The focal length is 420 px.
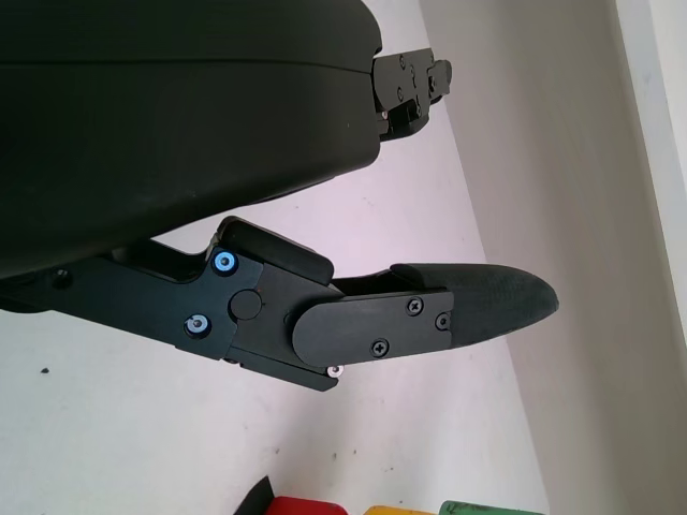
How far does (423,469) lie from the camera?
0.375 metres

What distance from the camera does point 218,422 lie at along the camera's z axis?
0.671ft

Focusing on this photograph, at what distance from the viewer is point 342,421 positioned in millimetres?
291

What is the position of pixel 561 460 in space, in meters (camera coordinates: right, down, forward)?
(0.315, 0.297, 0.601)

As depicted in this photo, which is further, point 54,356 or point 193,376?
point 193,376

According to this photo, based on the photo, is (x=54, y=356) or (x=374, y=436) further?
(x=374, y=436)

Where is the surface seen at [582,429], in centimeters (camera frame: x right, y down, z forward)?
(33.0, 24.2, 57.5)

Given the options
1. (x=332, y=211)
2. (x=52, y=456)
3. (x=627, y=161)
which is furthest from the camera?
(x=627, y=161)

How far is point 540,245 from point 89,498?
0.529 metres

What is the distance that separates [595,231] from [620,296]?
0.285ft

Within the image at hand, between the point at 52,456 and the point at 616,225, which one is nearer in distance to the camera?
the point at 52,456

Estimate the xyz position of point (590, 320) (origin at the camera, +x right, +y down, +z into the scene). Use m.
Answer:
(0.315, 0.084, 0.532)

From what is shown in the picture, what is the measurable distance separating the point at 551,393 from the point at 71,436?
1.944 ft

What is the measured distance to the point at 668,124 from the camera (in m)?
0.441

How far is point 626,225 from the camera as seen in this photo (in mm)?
489

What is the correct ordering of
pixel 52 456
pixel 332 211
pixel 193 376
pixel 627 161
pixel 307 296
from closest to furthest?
pixel 307 296, pixel 52 456, pixel 193 376, pixel 332 211, pixel 627 161

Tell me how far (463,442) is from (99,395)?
15.42 inches

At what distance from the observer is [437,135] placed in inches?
20.20

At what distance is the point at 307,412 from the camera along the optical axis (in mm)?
263

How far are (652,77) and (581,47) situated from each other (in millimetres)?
79

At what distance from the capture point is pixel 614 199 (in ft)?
1.599

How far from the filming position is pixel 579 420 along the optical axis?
0.573 metres

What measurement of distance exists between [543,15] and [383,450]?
0.486m
